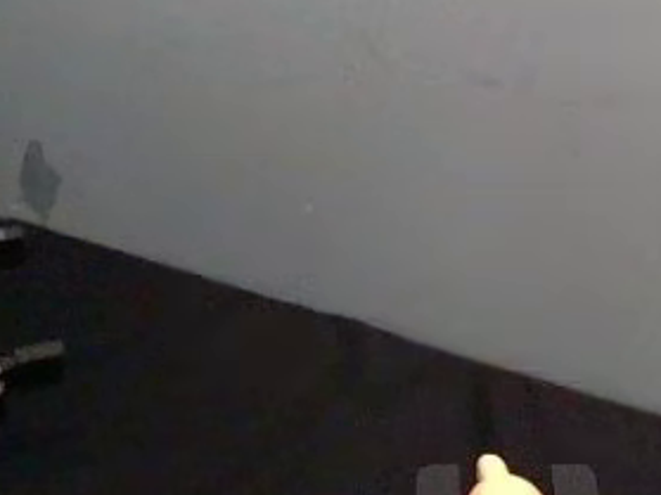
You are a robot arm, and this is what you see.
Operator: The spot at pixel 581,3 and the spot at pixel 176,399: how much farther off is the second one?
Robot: 11.7 centimeters.
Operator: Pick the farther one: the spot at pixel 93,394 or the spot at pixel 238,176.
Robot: The spot at pixel 238,176.
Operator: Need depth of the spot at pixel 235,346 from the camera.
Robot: 62.9 centimeters.
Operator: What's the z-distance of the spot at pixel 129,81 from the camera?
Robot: 73.9 centimeters.
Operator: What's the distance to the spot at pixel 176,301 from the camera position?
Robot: 70.6 centimeters.
